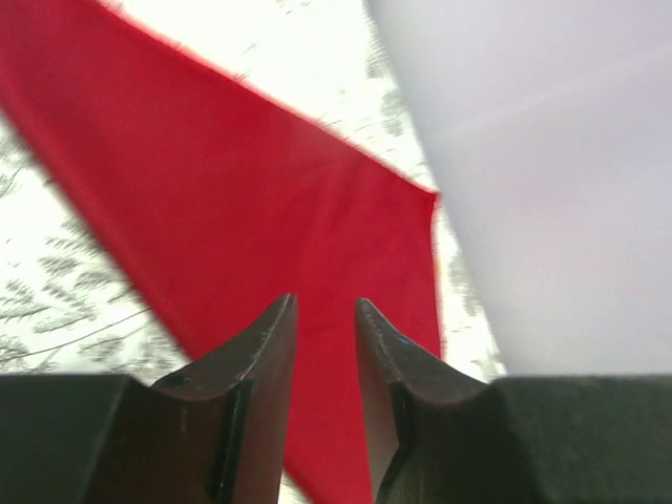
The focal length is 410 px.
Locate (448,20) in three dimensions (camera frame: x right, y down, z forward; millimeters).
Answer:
(134, -261, 452)

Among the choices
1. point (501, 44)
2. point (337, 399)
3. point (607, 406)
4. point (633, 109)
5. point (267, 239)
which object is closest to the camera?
point (607, 406)

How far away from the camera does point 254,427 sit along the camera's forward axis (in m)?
0.069

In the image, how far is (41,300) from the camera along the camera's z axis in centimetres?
17.5

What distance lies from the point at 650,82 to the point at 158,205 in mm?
449

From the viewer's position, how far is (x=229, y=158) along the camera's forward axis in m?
0.263

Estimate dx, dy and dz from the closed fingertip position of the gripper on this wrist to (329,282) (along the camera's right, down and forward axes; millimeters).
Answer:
(2, 3, 163)

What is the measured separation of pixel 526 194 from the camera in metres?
0.478

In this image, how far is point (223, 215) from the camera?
25.1 centimetres

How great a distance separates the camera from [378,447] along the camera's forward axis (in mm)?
80

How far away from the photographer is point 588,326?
49.9 cm

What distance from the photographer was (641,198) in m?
0.421

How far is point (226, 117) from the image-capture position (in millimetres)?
268

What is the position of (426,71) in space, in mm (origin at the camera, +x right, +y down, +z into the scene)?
(117, -218, 485)

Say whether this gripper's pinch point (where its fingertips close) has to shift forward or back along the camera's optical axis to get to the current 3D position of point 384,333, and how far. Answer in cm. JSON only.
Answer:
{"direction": "back", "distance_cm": 4.5}

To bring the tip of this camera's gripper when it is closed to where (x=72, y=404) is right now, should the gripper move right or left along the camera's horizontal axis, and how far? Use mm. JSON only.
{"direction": "left", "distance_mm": 19}

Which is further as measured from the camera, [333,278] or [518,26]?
[518,26]

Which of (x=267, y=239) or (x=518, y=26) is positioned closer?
(x=267, y=239)

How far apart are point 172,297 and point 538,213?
42.6 centimetres

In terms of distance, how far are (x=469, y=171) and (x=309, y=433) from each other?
0.370 metres

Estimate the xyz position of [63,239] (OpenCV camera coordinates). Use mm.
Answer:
(-120, -7, 185)

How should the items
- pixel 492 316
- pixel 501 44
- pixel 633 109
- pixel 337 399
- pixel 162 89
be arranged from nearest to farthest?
pixel 162 89 → pixel 337 399 → pixel 633 109 → pixel 501 44 → pixel 492 316

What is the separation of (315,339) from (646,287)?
39.5cm

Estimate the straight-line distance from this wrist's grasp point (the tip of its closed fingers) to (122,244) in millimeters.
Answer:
116

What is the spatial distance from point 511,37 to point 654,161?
19.0cm

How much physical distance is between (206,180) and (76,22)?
0.327 ft
